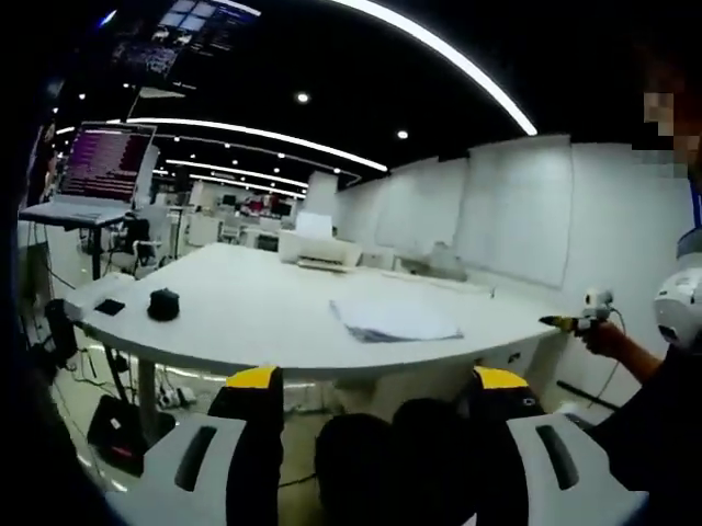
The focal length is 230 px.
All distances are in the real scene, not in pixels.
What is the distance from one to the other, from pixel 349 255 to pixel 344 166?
4.91 meters

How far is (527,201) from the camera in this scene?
7.281ft

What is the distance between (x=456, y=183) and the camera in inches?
130.60

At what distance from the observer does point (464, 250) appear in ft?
9.90

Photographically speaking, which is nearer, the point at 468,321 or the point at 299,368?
the point at 299,368

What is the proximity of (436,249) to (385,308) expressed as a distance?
2.43 meters

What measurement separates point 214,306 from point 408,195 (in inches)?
173.19

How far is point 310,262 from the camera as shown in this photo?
1116mm

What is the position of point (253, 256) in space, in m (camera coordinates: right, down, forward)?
(-0.556, -0.031, 1.003)

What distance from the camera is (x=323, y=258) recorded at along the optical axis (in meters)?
1.19

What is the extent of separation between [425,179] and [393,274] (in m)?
3.13

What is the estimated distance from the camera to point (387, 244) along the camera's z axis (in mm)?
4688

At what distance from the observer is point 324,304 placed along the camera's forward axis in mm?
577

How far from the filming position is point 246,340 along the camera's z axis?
0.30 m

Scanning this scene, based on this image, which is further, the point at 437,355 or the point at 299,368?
the point at 437,355

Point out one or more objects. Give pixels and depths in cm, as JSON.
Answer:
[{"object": "printer", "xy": [317, 250], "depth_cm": 114.2}, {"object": "white table", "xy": [242, 307], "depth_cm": 41.2}]

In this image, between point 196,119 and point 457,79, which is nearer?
point 457,79

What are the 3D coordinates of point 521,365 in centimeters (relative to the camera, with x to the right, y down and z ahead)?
(54.6, 36.9, 64.8)
